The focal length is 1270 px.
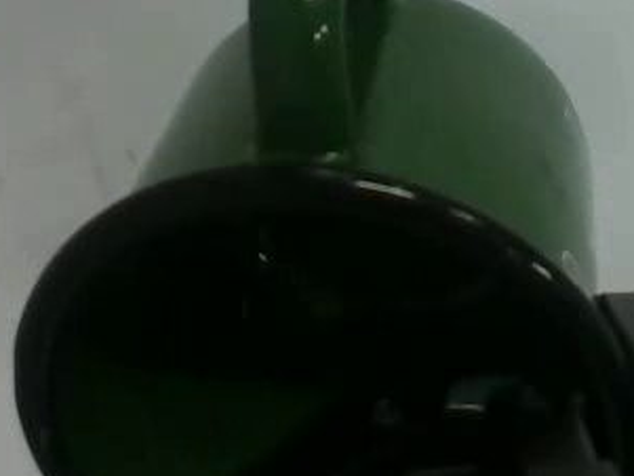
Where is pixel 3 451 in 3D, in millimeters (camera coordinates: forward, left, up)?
(340, 80, -54)

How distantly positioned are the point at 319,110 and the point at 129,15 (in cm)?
18.4

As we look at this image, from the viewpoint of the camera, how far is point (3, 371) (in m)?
0.335

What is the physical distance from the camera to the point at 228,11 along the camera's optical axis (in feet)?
1.002

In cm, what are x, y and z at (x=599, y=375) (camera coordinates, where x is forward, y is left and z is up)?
(15.0, -3.3, -1.6)

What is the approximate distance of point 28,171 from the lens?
0.324m

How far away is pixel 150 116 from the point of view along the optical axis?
1.030ft

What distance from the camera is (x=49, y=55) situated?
1.040 feet

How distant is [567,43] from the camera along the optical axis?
0.950 ft

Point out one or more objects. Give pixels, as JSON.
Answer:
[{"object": "handle", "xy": [319, 26]}, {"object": "green mug", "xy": [420, 123]}]

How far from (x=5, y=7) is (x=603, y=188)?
0.501ft

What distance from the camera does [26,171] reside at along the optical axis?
0.324 metres

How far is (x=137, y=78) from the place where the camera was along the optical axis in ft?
1.028

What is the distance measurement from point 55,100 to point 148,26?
0.100 ft
